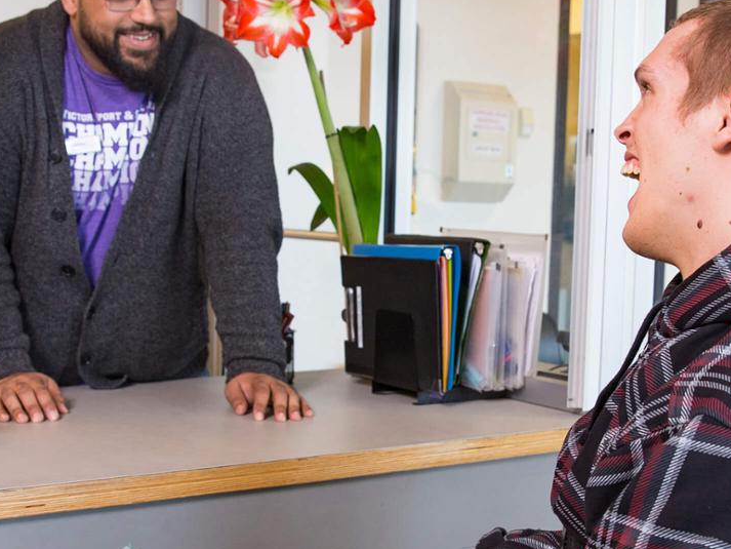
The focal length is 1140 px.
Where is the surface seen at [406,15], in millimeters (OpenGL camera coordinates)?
(98, 611, -2689)

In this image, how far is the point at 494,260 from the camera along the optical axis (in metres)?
2.06

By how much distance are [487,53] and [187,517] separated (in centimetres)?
229

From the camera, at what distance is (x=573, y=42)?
2.31 m

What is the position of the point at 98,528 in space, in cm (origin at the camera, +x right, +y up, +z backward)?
(-32, -31, -140)

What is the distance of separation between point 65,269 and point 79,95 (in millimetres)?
312

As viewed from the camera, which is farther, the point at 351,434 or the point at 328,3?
the point at 328,3

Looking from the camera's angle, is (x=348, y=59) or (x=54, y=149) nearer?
(x=54, y=149)

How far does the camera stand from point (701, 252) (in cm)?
105

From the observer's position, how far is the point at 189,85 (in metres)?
2.08

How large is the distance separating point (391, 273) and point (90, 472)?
0.81 m

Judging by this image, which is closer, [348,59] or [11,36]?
[11,36]

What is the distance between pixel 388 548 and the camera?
1.67m

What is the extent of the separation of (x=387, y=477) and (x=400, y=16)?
1.37 m

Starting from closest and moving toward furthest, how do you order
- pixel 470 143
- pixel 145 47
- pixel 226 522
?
pixel 226 522 < pixel 145 47 < pixel 470 143

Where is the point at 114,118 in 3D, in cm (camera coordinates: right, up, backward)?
(-45, 28, -207)

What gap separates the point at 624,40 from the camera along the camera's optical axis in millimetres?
1910

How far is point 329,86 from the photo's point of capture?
10.4ft

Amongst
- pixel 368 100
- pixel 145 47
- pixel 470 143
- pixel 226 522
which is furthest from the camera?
pixel 470 143

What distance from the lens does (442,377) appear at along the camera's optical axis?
79.1 inches

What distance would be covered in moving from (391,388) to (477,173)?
46.4 inches

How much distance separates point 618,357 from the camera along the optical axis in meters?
1.99

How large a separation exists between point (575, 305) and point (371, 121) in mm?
828
